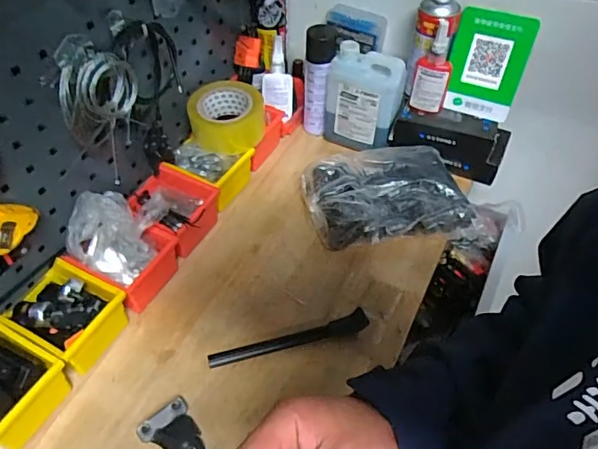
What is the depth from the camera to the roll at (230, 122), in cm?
81.7
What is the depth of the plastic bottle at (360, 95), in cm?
84.1
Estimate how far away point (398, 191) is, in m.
0.77
